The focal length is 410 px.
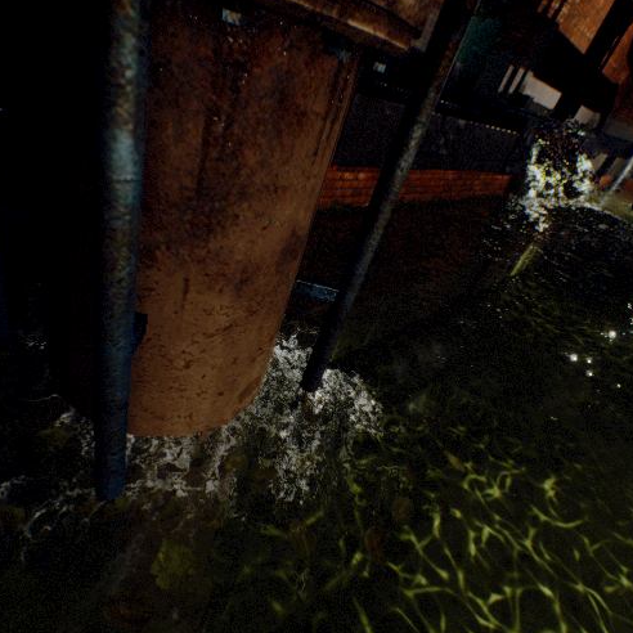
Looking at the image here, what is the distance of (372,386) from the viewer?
26.6ft

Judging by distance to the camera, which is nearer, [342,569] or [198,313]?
[198,313]

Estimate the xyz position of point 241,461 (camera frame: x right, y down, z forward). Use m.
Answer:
(-0.32, 0.62, 1.70)

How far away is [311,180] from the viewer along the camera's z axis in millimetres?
1367

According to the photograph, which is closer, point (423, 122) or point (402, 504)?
point (423, 122)

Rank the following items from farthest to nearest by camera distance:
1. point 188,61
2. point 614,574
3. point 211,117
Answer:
point 614,574, point 211,117, point 188,61

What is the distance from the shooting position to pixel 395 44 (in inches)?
43.9

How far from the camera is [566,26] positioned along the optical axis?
12148mm

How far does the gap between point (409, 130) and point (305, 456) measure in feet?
4.52

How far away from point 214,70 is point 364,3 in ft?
1.19

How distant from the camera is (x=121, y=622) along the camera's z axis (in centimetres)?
113

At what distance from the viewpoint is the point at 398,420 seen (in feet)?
26.0

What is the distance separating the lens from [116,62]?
0.70m

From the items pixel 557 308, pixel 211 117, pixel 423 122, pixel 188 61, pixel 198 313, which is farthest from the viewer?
pixel 557 308

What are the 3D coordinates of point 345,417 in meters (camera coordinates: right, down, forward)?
(0.49, 1.81, 7.26)

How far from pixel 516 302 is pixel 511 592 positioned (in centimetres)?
1011

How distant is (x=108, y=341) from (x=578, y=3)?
15653 millimetres

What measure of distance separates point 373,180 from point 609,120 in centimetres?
2295

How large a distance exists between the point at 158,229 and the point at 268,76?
1.62ft

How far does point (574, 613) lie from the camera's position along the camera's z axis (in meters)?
6.20

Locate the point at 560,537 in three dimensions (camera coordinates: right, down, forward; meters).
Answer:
(4.27, 3.91, 7.32)

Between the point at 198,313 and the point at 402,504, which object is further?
the point at 402,504

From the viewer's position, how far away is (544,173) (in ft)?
34.5
